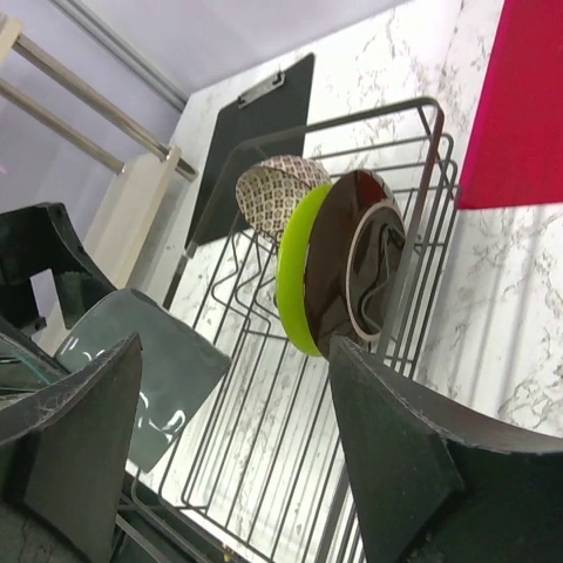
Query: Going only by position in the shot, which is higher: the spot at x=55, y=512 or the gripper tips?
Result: The gripper tips are higher in the shot.
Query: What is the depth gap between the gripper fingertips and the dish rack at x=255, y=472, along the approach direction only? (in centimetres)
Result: It's 7.2 cm.
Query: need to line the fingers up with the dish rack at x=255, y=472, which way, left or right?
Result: Going by the photo, right.
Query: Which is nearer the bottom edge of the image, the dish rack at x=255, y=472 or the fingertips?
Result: The dish rack at x=255, y=472 is closer to the bottom edge than the fingertips.
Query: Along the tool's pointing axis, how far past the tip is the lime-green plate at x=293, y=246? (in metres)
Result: Around 0.164 m forward.
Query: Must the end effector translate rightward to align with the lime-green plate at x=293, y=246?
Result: Yes
